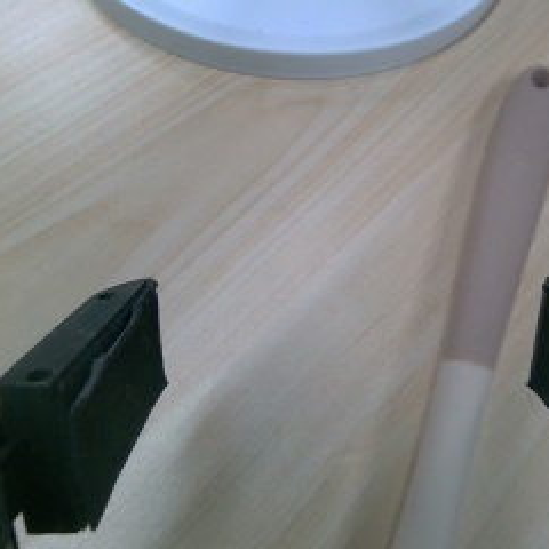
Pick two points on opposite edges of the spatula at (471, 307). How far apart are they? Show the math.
Actual size: about 2.0 cm
Opposite edges: (451, 303), (509, 317)
Apparent size = sqrt((509 - 451)^2 + (317 - 303)^2) = 60 px
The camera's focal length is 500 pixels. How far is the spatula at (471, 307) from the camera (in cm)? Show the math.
Depth = focal length * actual size / apparent size = 500 * 2.0 / 60 = 16.7 cm
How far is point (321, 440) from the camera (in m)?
0.14
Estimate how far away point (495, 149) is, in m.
0.19
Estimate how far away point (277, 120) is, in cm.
18.9
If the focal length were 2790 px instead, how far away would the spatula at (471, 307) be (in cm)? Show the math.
Depth = focal length * actual size / apparent size = 2790 * 2.0 / 60 = 93.0 cm
